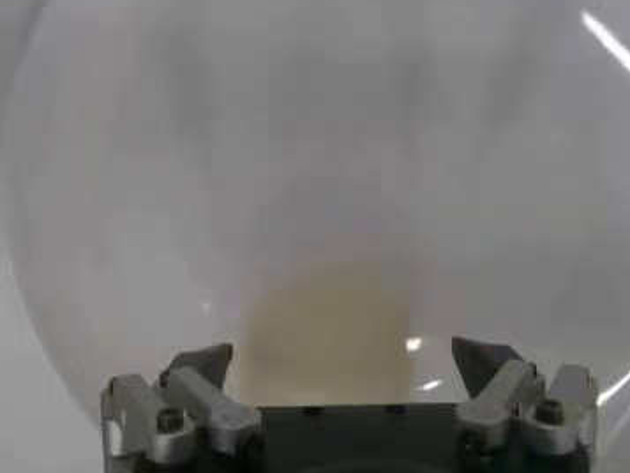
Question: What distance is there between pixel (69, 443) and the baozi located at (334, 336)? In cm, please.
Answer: 13.5

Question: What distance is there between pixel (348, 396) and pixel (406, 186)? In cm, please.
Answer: 10.4

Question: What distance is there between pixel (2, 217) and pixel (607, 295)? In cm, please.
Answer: 29.2

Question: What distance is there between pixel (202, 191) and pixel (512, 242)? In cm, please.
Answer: 15.1

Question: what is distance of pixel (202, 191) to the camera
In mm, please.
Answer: 272

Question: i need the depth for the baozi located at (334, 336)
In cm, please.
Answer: 27.8

